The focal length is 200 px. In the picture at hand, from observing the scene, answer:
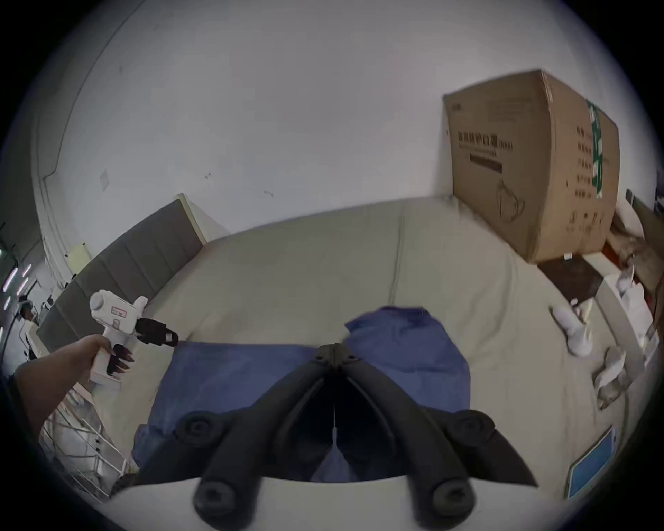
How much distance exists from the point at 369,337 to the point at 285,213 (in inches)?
33.86

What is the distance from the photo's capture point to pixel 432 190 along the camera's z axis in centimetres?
84.4

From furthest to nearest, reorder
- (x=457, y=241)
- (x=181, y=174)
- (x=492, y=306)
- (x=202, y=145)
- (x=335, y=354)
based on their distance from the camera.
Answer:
(x=181, y=174) > (x=202, y=145) > (x=457, y=241) > (x=492, y=306) > (x=335, y=354)

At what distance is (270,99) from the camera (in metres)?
0.658

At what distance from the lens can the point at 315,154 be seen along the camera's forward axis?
815 millimetres

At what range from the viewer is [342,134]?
74.8 cm

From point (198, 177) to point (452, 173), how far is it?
1.380 metres

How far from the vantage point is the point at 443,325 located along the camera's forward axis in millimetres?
307

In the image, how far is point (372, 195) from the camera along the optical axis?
906mm

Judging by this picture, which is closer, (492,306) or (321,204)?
(492,306)

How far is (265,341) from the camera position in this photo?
377 millimetres

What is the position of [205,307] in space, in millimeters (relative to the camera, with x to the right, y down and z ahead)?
(-398, 131, 531)

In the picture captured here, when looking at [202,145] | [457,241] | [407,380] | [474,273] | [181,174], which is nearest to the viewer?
[407,380]

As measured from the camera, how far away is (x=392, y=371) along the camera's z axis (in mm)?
260

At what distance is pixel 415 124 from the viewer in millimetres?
673

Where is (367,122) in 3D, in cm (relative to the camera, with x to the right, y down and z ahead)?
(15.4, -62.5, 70.4)

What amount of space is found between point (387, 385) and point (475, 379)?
0.268 metres

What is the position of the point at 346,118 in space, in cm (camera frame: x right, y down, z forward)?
(6.5, -64.5, 70.2)

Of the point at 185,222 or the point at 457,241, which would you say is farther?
the point at 185,222

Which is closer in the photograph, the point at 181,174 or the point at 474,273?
the point at 474,273

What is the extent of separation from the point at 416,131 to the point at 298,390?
0.984 meters

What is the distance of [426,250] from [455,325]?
9.92 inches

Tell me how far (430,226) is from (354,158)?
0.474m
